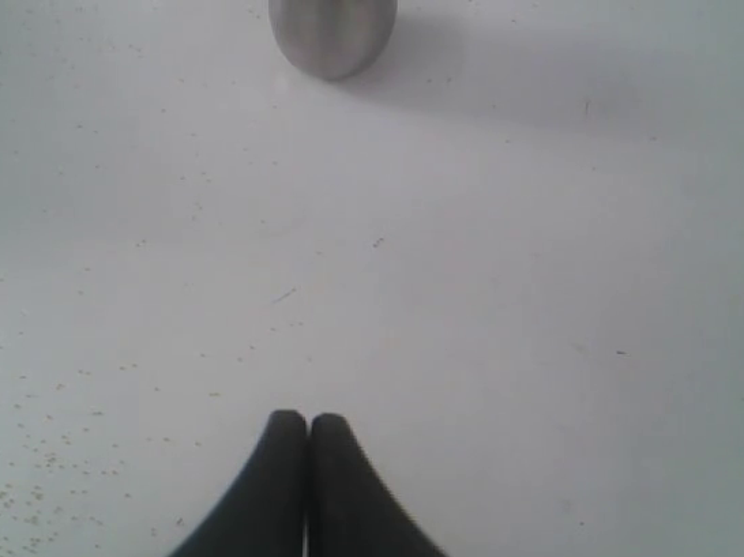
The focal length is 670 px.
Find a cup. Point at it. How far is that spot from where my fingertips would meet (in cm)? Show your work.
Where the fingertips would meet: at (308, 477), depth ≈ 12.0 cm
Cup: at (333, 32), depth ≈ 37.4 cm
Forward = object depth − fingertip depth = 37.4 − 12.0 = 25.4 cm
Right of the fingertips ≈ 1.2 cm
Down from the fingertips ≈ -18.0 cm
Distance = √(forward² + right² + down²) = √(25.4² + 1.2² + (-18.0)²) = 31.2 cm
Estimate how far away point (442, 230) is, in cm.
38.4
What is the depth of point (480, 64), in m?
0.424
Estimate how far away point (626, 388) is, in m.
0.353
